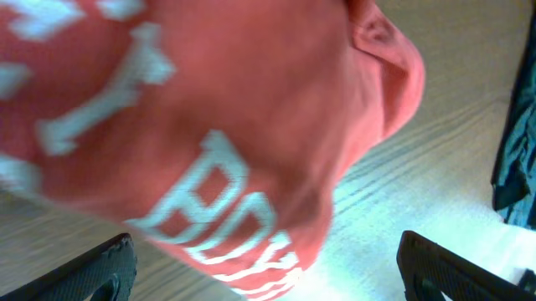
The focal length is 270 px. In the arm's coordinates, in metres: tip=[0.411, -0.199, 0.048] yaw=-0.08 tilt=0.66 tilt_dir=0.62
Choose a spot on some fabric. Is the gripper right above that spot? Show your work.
Fabric: pixel (514, 174)
Where the gripper would land: (209, 208)
Gap right in the picture ≈ 0.420 m
Gap up in the picture ≈ -0.005 m (measured in the arm's xy plane; from this camera angle, the point appears above the landing spot)
Picture right, in the arm's axes = (cos(yaw), sin(yaw)) = (cos(-0.08), sin(-0.08)) = (0.997, -0.080)
Picture up, in the arm's axes = (-sin(yaw), cos(yaw)) = (0.080, 0.997)
Move = gap right × picture right + gap up × picture up = 0.420 × (0.997, -0.080) + (-0.005) × (0.080, 0.997) = (0.418, -0.039) m
Goal = tip + move = (0.411, -0.199) + (0.418, -0.039) = (0.829, -0.238) m
Distance to move = √(0.418² + (-0.039)²) = 0.420 m
Lined up (within 0.02 m)? 0.420 ≥ 0.02, so no
